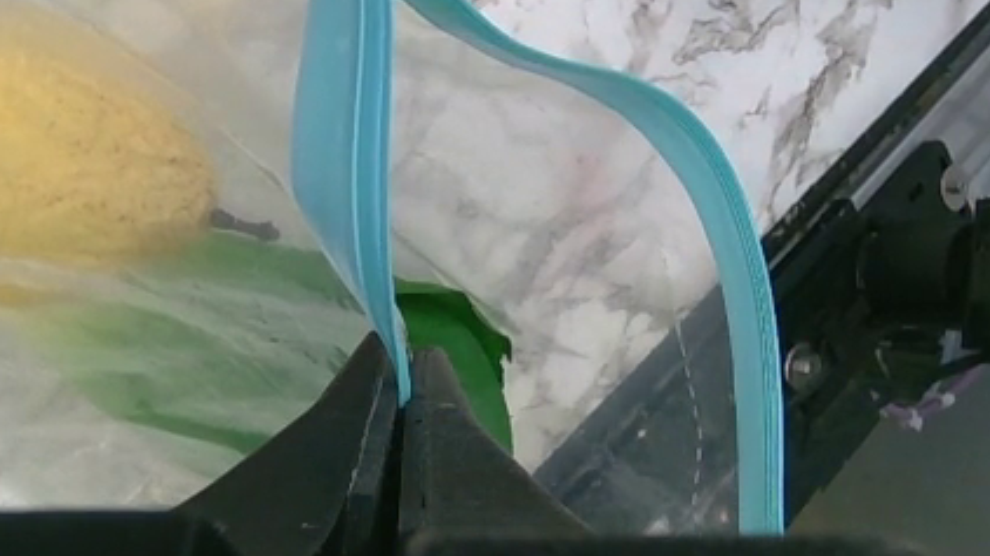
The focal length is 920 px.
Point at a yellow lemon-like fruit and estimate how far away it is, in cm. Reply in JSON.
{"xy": [8, 137], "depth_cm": 30.4}
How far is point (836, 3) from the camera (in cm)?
54.0
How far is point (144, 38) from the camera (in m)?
0.341
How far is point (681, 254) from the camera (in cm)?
48.2
